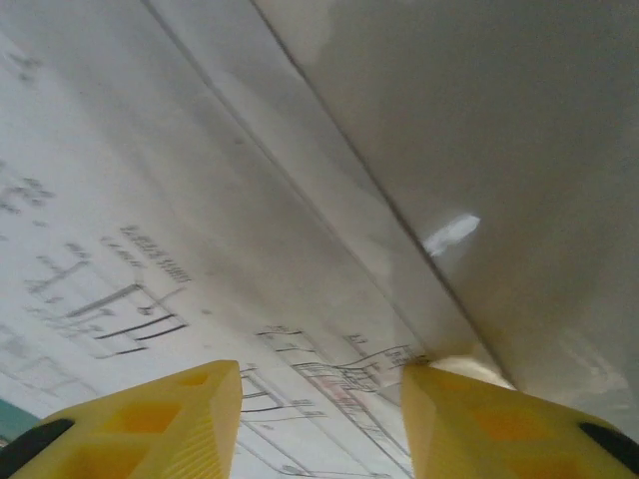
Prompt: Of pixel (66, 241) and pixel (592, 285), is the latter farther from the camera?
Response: No

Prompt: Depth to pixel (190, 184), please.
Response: 7.4 centimetres

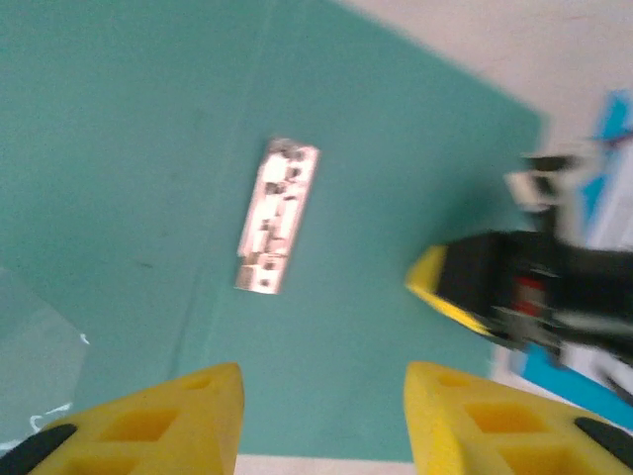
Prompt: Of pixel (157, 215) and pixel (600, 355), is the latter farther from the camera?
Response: Yes

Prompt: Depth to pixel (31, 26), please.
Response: 20.0 centimetres

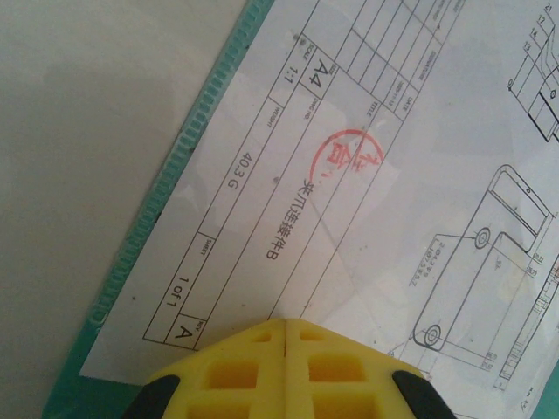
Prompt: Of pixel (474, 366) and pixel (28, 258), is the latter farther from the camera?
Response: No

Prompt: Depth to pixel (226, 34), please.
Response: 7.0 centimetres

